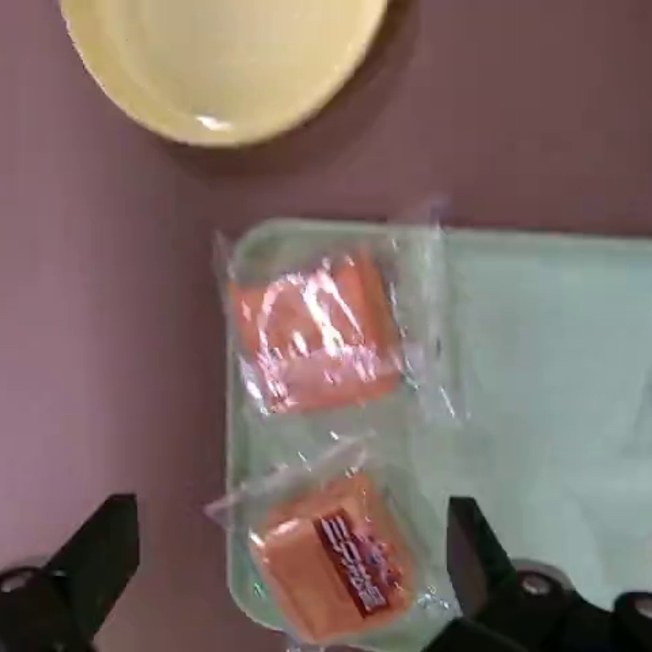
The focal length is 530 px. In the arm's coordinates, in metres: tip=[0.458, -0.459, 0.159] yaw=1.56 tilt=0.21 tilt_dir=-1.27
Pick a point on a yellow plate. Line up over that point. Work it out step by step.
Yellow plate: at (228, 61)
Going straight down, the gripper lands at: (357, 390)
Offset right in the picture ~ -0.078 m
Offset up in the picture ~ 0.172 m
Picture right, in the arm's axes = (cos(yaw), sin(yaw)) = (cos(1.56), sin(1.56)) = (0.011, 1.000)
Picture up, in the arm's axes = (-sin(yaw), cos(yaw)) = (-1.000, 0.011)
Move = offset right * picture right + offset up * picture up = -0.078 * (0.011, 1.000) + 0.172 * (-1.000, 0.011) = (-0.173, -0.076) m
New position = tip + move = (0.458, -0.459) + (-0.173, -0.076) = (0.285, -0.535) m
Distance to move = sqrt((-0.173)**2 + (-0.076)**2) = 0.189 m
Lined up before moving (within 0.02 m)? 0.189 >= 0.02, so no
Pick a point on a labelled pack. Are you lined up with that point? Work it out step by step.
Labelled pack: at (329, 550)
Going straight down, the gripper lands at: (357, 390)
Offset right in the picture ~ -0.013 m
Offset up in the picture ~ -0.086 m
Picture right, in the arm's axes = (cos(yaw), sin(yaw)) = (cos(1.56), sin(1.56)) = (0.011, 1.000)
Picture up, in the arm's axes = (-sin(yaw), cos(yaw)) = (-1.000, 0.011)
Move = offset right * picture right + offset up * picture up = -0.013 * (0.011, 1.000) + (-0.086) * (-1.000, 0.011) = (0.086, -0.014) m
New position = tip + move = (0.458, -0.459) + (0.086, -0.014) = (0.544, -0.473) m
Distance to move = sqrt(0.086**2 + (-0.014)**2) = 0.087 m
Lined up (within 0.02 m)? 0.087 >= 0.02, so no
